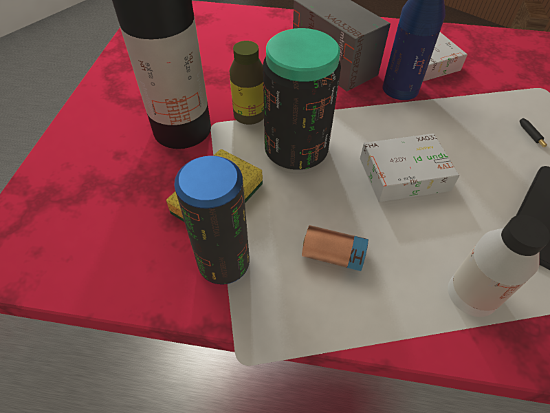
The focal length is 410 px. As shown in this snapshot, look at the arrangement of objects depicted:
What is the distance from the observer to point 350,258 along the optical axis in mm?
400

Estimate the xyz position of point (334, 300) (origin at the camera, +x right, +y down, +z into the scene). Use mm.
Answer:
(58, 91, 401)

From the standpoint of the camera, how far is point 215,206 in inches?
12.07

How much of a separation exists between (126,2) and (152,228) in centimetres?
22.3

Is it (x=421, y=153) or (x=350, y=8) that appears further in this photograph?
(x=350, y=8)

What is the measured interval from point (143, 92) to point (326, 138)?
0.214m

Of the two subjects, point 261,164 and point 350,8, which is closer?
point 261,164

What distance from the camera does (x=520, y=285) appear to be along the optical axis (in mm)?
341

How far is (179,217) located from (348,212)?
18.9 centimetres

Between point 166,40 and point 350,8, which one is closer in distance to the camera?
point 166,40

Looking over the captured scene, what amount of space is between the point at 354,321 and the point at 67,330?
4.018 ft

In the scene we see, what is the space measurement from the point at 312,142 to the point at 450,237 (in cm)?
18.2

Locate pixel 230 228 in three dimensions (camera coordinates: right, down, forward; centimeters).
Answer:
(-3.6, 1.8, 33.7)

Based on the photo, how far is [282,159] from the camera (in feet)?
1.601

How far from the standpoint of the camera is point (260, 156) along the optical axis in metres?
0.517

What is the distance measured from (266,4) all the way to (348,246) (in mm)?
2535

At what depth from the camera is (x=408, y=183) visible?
0.455 m

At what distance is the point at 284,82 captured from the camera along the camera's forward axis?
40.5cm

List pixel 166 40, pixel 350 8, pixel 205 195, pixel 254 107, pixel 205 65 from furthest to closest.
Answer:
pixel 205 65 > pixel 350 8 > pixel 254 107 > pixel 166 40 > pixel 205 195

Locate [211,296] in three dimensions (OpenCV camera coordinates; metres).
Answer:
(-0.062, 0.088, 0.404)

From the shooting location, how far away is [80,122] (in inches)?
21.79

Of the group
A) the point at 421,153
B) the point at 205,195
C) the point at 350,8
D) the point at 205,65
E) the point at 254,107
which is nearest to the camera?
the point at 205,195

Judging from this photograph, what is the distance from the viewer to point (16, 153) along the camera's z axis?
1.793m
